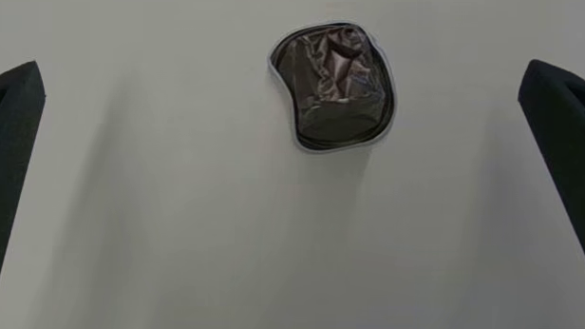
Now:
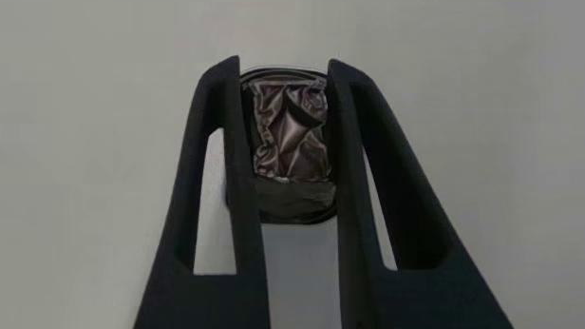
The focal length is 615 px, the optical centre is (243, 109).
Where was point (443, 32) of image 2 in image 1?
out of view
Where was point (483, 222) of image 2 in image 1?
[515, 138]
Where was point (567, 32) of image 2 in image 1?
out of view
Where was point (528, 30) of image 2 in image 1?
out of view
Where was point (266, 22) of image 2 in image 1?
out of view
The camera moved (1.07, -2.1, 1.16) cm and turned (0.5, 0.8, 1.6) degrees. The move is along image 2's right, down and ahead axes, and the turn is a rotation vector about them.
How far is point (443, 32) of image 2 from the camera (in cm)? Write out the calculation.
Same point in image 1: out of view, so can't triangulate
Depth ≈ 16.2 cm
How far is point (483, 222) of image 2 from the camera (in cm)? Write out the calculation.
Same point in image 1: (515, 138)
Lens distortion: small
Without the rotation = (515, 138) rotated by (-0.5, -0.8, -1.6) degrees = (506, 136)
Parallax in y = 136 - 222 = -86 px
Pixels from centre = 136 - 109 = 27 px
Depth = (focal length × move down - pixels from centre × move ahead) / parallax = (615 × (-2.1) - 27 × 1.16) / (-86) = (-1291.5 - 31.32) / (-86) = -1322.82 / (-86) = 15.4 cm
